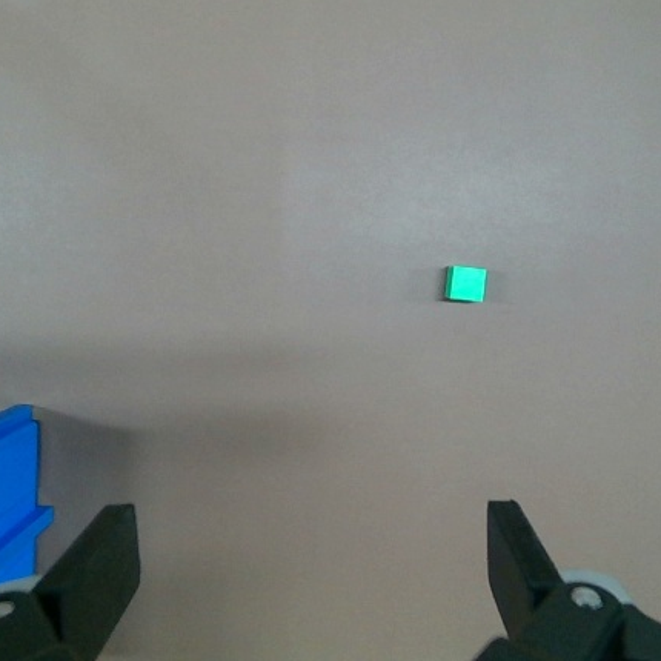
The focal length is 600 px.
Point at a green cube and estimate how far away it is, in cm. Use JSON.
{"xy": [466, 280], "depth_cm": 63.0}
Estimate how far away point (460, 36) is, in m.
0.646
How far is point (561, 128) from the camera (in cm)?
65.1
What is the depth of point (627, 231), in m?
0.657
